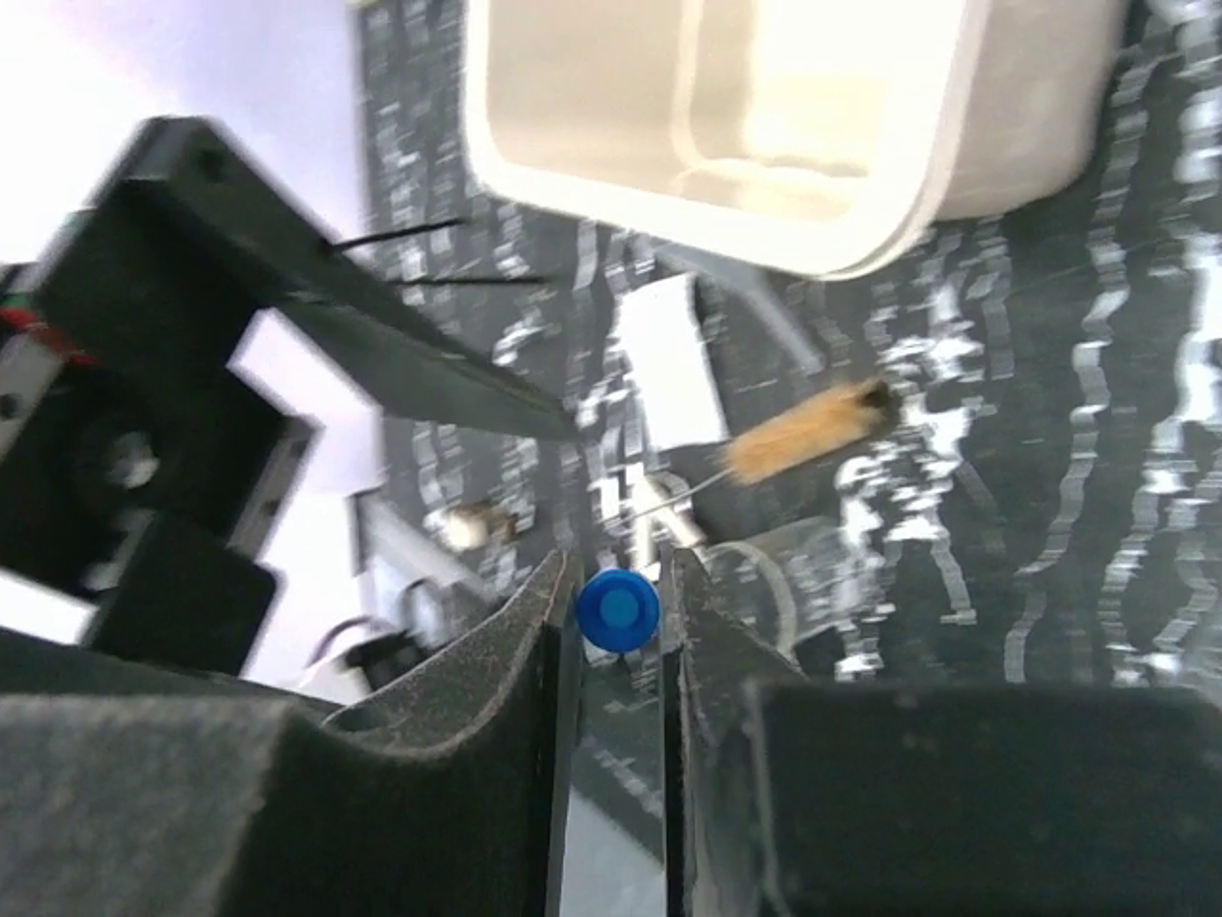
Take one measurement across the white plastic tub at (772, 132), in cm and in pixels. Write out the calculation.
Actual size ≈ 23.4 cm
Opposite edges: (466, 139), (1091, 139)
Apparent size = 1091 − 466 = 625 px
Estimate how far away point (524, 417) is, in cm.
23.9
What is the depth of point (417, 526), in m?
0.809
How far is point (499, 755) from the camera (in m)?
0.067
